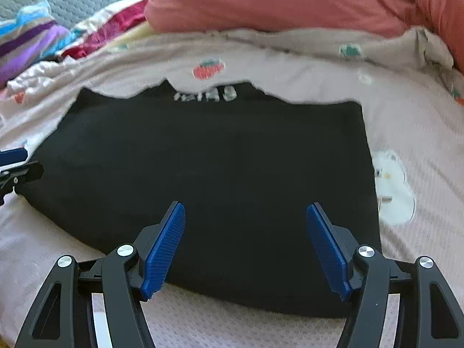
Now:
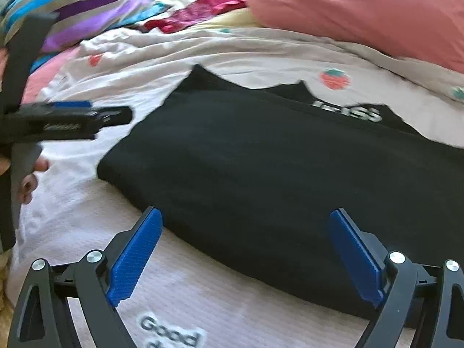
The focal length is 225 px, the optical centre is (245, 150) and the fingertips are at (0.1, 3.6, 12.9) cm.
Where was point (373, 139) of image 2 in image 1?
[232, 117]
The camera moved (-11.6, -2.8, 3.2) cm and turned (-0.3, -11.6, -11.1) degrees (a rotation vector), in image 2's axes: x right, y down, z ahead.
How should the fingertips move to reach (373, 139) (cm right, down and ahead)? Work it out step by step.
In image 1: (232, 117)
Lens distortion: too large to triangulate
Estimated depth ≈ 23.0 cm
Right of the camera ≈ 14.9 cm
Down from the camera ≈ -1.2 cm
From the fingertips = (right, down, depth) − fingertips = (14.9, -1.2, 23.0) − (0.1, 3.6, 12.9) = (14.8, -4.8, 10.1) cm
Between the fingers? no
